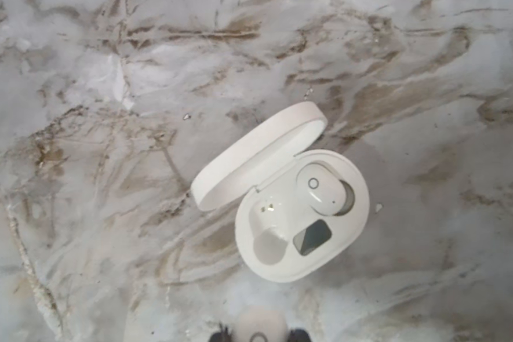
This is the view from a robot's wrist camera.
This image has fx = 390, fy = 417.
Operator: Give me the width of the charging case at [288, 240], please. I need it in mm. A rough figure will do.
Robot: 56 mm.
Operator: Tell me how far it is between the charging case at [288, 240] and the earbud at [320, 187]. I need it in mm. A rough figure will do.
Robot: 25 mm.
